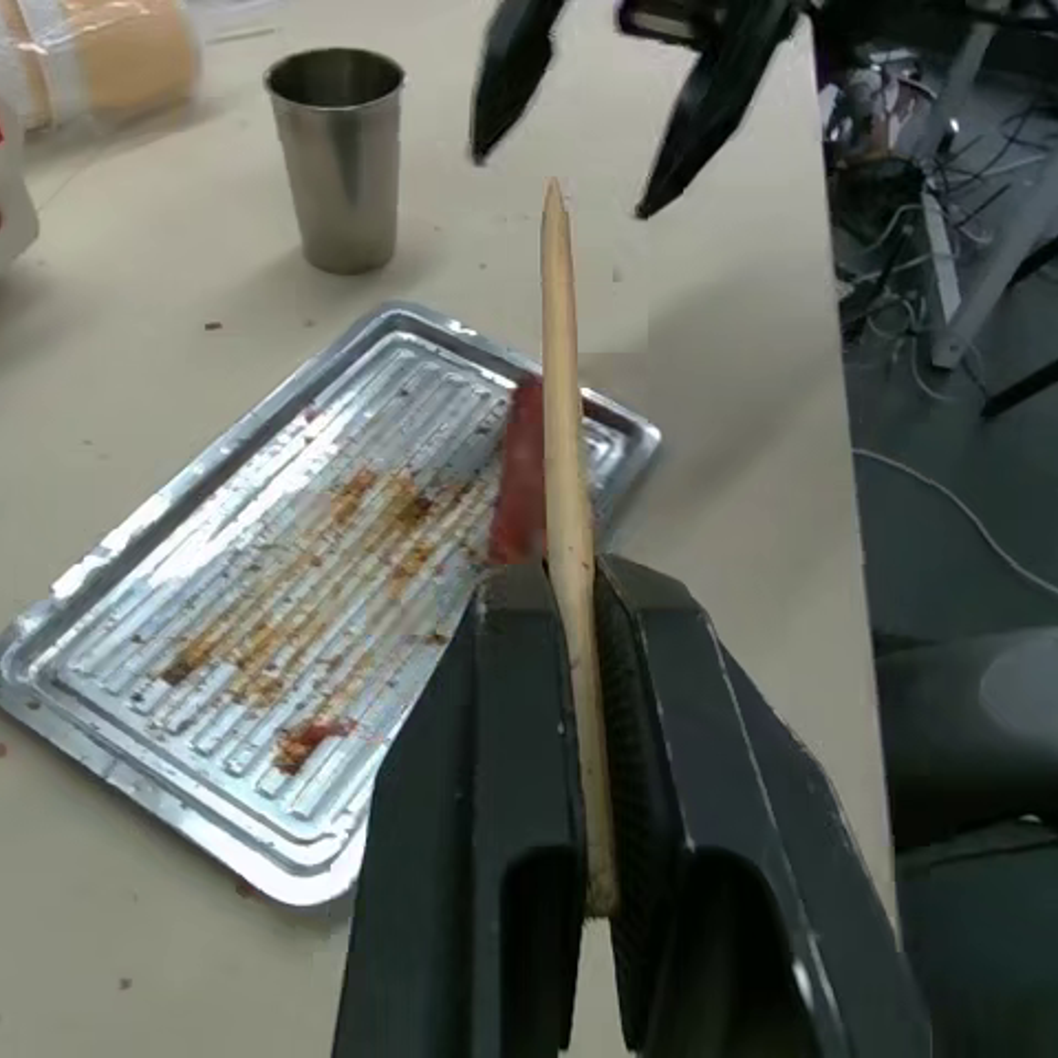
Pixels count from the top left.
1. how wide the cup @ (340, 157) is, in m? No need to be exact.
Around 0.05 m, I'd say.
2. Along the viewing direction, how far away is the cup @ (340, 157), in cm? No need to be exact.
Approximately 36 cm.
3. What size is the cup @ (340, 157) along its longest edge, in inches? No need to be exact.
Maybe 4 in.
